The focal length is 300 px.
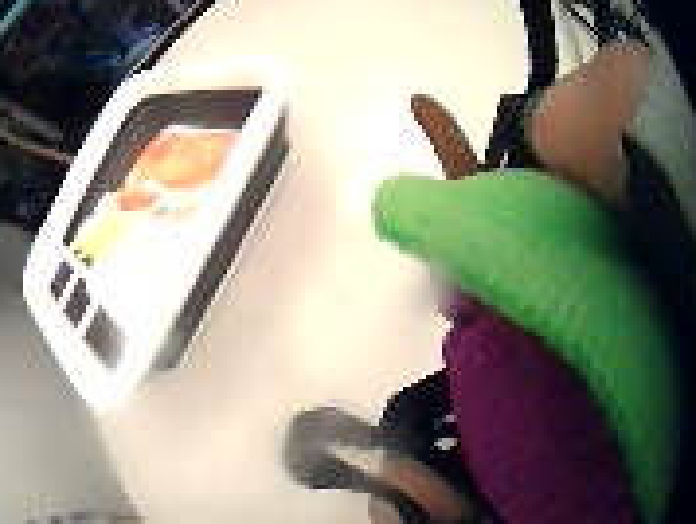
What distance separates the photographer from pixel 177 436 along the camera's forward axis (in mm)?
280

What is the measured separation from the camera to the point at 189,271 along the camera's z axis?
0.20 metres

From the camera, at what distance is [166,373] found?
304 mm

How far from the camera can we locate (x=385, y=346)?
27.2 cm

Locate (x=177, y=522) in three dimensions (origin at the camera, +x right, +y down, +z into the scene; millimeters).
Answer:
(-165, 319, 246)

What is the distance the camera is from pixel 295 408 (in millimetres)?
270

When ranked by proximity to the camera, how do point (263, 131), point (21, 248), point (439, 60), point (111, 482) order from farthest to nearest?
point (21, 248) > point (111, 482) > point (439, 60) > point (263, 131)

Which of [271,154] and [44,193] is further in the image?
[44,193]

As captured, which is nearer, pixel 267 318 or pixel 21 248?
pixel 267 318

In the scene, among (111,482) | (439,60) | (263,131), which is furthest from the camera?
(111,482)

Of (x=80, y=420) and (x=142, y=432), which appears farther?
(x=80, y=420)

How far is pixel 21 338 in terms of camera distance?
0.87 metres

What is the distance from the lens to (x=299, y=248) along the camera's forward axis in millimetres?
312

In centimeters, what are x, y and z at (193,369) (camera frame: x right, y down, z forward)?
(-16.6, 12.5, 30.0)

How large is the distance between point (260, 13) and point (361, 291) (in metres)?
0.54

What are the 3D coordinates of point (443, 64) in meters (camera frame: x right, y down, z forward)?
(0.132, -0.224, 0.338)

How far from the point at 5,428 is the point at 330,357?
1360 millimetres

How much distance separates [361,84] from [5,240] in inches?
96.55

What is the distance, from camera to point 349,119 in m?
0.34

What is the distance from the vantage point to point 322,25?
0.41 m

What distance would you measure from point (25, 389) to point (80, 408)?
0.29 metres

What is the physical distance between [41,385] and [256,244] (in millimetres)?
1456

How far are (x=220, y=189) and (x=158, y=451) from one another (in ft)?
1.06
